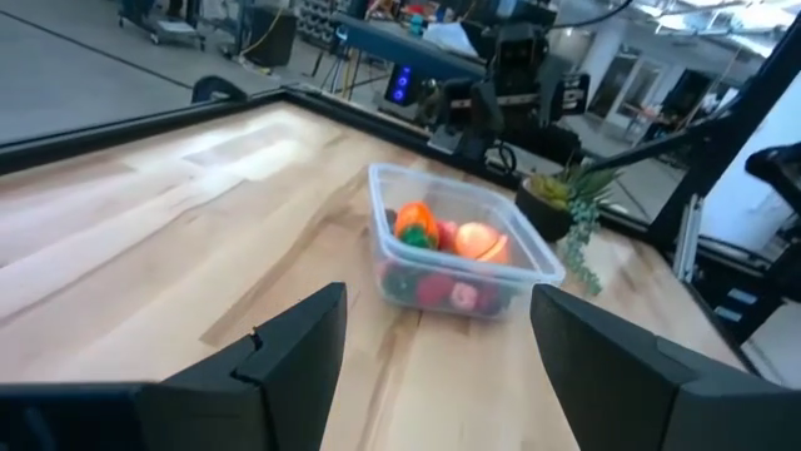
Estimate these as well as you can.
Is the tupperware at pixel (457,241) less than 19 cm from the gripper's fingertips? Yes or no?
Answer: no
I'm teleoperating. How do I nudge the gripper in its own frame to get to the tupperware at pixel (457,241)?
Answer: 3.9 cm right, 8.6 cm down and 26.1 cm forward
